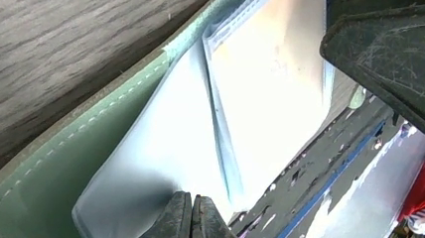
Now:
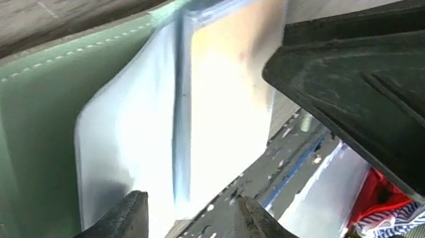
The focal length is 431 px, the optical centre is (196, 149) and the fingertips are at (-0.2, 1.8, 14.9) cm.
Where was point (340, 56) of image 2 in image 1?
[422, 23]
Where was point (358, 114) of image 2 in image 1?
out of view
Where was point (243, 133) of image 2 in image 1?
[297, 111]
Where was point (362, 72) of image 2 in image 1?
out of view
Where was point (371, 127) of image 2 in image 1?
out of view
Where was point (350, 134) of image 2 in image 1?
out of view
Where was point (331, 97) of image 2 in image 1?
[406, 77]
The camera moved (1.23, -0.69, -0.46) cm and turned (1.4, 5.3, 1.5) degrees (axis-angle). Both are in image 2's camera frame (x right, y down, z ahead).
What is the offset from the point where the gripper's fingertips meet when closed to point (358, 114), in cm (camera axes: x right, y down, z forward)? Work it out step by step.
In image 1: out of view, so can't triangulate
Estimated depth ≈ 16.4 cm
Right of the camera = (x − centre x) × depth / focal length = (358 − 196) × 16.4 / 431 = 6.2 cm
Down from the camera = (y − centre y) × depth / focal length = (114 − 149) × 16.4 / 431 = -1.3 cm
Offset = (right, down, depth) − fingertips = (6.2, -1.3, 16.4) − (-0.2, 1.8, 14.9) = (6.4, -3.1, 1.5) cm
Is that point where the fingertips would close? no
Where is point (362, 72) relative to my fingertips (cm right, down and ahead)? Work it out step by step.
In image 1: out of view, so can't triangulate
Estimated depth ≈ 15.5 cm
Right of the camera = (x − centre x) × depth / focal length = (362 − 196) × 15.5 / 431 = 6.0 cm
Down from the camera = (y − centre y) × depth / focal length = (72 − 149) × 15.5 / 431 = -2.8 cm
Offset = (right, down, depth) − fingertips = (6.0, -2.8, 15.5) − (-0.2, 1.8, 14.9) = (6.2, -4.6, 0.6) cm
Is that point where the fingertips would close? no
